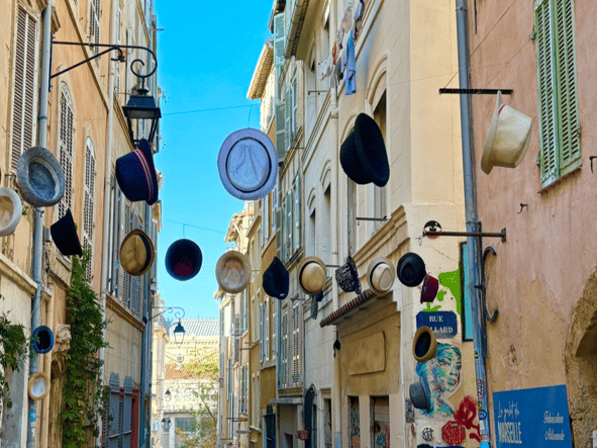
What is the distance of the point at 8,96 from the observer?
28.8 feet

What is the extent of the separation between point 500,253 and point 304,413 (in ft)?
37.6

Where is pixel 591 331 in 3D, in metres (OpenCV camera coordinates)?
(1.93, 0.70, 5.74)

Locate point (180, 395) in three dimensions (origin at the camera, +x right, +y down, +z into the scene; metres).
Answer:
(-9.14, 13.28, 68.00)

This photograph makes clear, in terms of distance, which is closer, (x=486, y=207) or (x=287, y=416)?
(x=486, y=207)

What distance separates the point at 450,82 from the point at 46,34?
15.9 feet

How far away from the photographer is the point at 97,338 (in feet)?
42.9

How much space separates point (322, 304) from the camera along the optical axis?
56.3 ft

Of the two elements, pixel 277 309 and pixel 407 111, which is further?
pixel 277 309

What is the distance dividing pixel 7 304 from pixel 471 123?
4965 millimetres

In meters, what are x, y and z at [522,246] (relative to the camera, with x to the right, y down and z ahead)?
(1.80, 0.18, 7.00)

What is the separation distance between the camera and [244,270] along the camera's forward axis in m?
12.2

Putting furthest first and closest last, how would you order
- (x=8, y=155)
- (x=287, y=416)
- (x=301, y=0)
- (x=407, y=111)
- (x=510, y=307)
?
(x=287, y=416)
(x=301, y=0)
(x=407, y=111)
(x=8, y=155)
(x=510, y=307)

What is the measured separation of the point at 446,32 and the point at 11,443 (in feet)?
22.4

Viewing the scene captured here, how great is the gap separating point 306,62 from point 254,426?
1476 cm

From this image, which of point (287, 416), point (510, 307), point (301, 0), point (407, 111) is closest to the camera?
point (510, 307)

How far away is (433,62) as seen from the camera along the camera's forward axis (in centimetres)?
1042

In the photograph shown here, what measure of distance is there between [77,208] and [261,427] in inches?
627

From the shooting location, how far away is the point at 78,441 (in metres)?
12.6

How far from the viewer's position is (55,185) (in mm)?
7547

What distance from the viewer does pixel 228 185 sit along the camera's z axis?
1087 centimetres

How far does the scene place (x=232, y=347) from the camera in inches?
1743

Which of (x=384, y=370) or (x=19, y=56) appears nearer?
(x=19, y=56)
